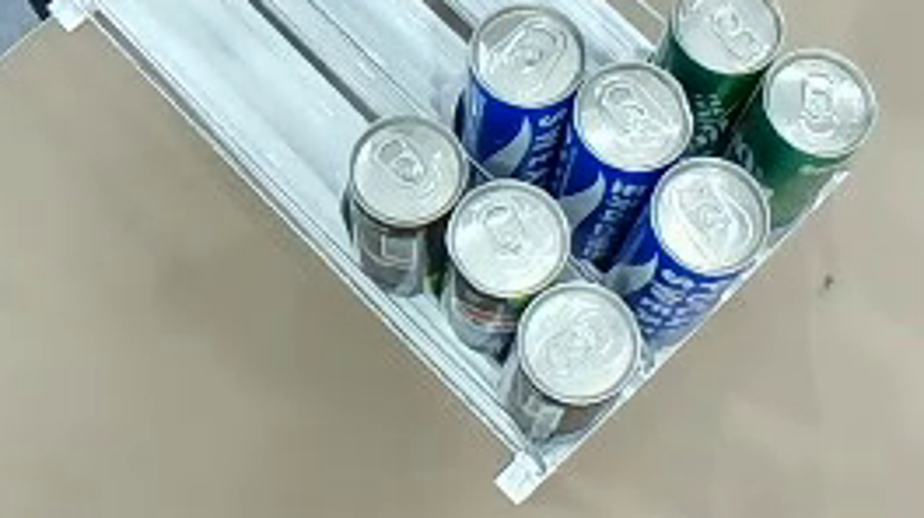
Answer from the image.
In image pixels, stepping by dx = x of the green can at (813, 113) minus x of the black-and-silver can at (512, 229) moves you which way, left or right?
Right.

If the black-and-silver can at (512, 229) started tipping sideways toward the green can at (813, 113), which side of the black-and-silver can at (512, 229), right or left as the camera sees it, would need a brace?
Right.

